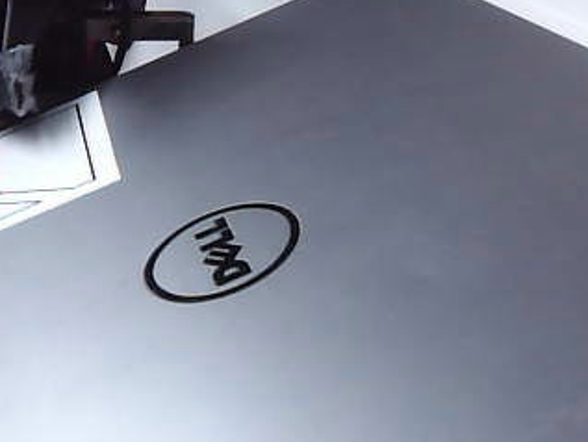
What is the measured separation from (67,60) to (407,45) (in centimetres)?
14.5

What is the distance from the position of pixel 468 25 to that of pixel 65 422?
0.196m

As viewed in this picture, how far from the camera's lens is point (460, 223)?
0.667ft

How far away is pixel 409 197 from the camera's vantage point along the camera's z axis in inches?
8.64

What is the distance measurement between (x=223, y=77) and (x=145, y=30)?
79mm

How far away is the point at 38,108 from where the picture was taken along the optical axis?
0.357 metres

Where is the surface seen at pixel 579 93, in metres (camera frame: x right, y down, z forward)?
(0.077, -0.034, 0.235)

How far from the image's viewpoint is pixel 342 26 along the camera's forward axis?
1.103 feet

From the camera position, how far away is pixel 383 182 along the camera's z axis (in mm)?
229

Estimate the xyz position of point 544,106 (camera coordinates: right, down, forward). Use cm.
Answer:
(6.7, -3.0, 23.4)

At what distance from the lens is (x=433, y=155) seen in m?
0.233

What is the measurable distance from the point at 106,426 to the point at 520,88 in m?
0.150

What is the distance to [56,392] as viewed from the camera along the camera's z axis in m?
0.194

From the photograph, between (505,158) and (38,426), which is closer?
(38,426)

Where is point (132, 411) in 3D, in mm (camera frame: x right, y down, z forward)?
(-35, 41, 178)

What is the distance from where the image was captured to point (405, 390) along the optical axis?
0.161 meters

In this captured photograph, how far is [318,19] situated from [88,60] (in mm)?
100

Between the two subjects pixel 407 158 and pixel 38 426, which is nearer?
pixel 38 426

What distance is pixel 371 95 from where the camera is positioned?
10.80 inches

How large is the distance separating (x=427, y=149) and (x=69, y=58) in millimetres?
186
